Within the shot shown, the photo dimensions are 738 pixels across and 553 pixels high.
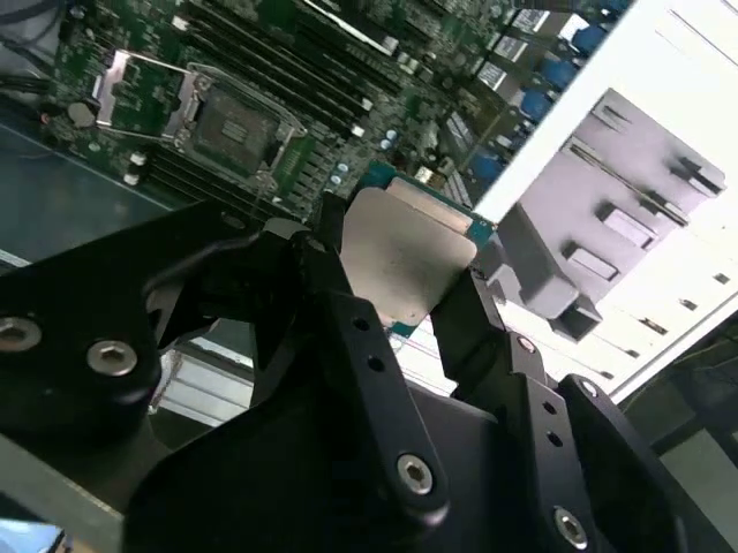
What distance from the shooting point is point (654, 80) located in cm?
36.3

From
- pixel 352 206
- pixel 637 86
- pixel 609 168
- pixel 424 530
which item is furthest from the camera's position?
pixel 609 168

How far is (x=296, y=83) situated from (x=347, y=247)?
0.263 m

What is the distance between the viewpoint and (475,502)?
7.0cm

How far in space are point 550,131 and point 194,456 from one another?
224 mm

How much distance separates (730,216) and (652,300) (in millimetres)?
107

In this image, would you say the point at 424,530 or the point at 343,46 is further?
the point at 343,46

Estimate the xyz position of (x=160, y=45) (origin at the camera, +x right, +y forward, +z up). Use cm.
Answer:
(-15.8, 34.7, 17.6)

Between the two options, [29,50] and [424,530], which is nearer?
[424,530]

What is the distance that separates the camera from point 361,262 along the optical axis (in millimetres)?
145

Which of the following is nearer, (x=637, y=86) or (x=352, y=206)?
(x=352, y=206)

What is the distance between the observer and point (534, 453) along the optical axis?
0.077 meters

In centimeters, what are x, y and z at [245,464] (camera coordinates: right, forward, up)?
(-1.6, 6.1, -2.6)

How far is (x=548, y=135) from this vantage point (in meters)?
0.228

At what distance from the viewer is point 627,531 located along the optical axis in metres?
0.087

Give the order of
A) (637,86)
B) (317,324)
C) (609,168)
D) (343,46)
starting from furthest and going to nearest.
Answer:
(609,168) > (637,86) > (343,46) > (317,324)

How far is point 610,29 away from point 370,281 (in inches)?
6.73

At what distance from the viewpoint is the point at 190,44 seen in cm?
34.4

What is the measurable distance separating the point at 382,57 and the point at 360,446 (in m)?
0.342

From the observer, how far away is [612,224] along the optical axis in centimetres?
41.9

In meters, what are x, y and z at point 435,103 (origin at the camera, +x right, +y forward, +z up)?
(0.055, 0.366, 0.138)

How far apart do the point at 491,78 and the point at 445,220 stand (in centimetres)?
26.8

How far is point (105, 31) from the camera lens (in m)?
0.341
